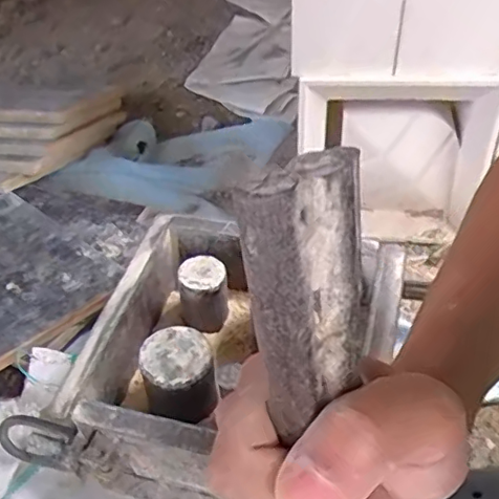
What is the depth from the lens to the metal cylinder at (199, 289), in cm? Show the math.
Edge pixels: (202, 255), (204, 333)
Real size across the line of sight ≈ 7.3 cm
Apparent size = √((204 - 202)² + (333 - 255)²) = 78 px
Focal length ≈ 600 px
Distance from the camera = focal length × real size / apparent size = 600 × 7.3 / 78 = 56.2 cm
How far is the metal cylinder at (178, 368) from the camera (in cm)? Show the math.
Edge pixels: (181, 326), (182, 421)
Real size across the line of sight ≈ 7.8 cm
Apparent size = √((182 - 181)² + (421 - 326)²) = 95 px
Distance from the camera = focal length × real size / apparent size = 600 × 7.8 / 95 = 49.3 cm
